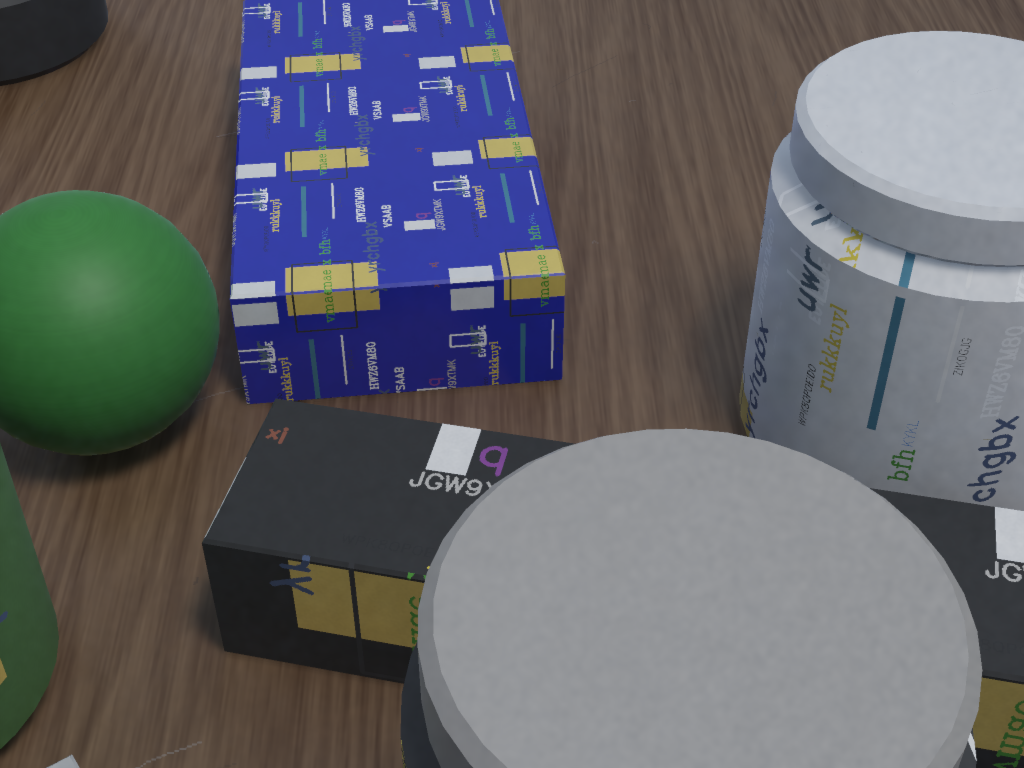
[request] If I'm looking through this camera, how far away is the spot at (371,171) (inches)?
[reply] 16.1in
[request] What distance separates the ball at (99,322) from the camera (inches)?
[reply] 13.2in
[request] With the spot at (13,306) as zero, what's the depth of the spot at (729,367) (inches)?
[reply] 2.8in
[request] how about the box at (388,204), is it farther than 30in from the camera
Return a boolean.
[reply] false
